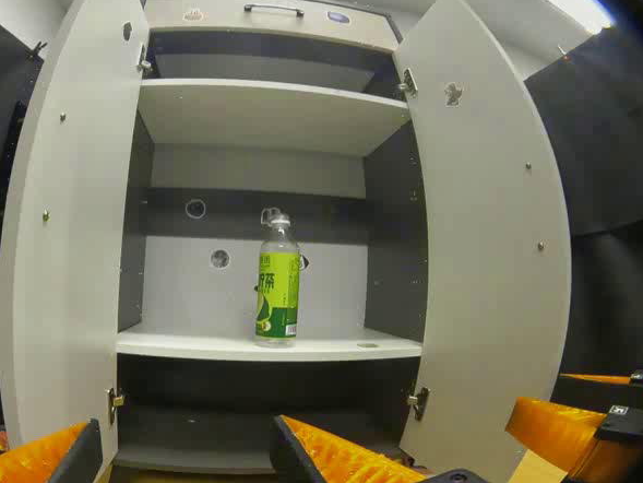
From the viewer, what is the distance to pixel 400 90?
587 mm

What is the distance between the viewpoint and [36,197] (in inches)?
6.51

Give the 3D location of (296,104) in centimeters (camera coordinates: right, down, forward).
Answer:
(-2.6, -26.3, 56.4)

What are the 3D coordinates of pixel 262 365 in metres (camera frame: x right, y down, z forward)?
(-0.110, 0.287, 0.678)

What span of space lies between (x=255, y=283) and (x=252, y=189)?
0.22 m

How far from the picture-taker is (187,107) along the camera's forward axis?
1.765 ft

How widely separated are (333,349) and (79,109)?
0.45 meters

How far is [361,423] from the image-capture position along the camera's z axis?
61.0cm

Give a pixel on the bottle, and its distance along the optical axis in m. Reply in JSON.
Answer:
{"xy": [277, 280], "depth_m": 0.478}

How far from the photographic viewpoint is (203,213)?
2.257ft

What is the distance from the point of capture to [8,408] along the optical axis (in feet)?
0.39

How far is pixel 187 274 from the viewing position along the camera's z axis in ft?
2.18

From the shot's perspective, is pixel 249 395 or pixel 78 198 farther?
pixel 249 395

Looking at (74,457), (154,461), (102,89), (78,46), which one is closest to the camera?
(74,457)

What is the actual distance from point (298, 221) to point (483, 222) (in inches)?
16.71

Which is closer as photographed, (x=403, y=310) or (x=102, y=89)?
(x=102, y=89)

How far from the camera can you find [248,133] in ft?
2.21

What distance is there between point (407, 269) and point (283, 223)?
0.804 feet
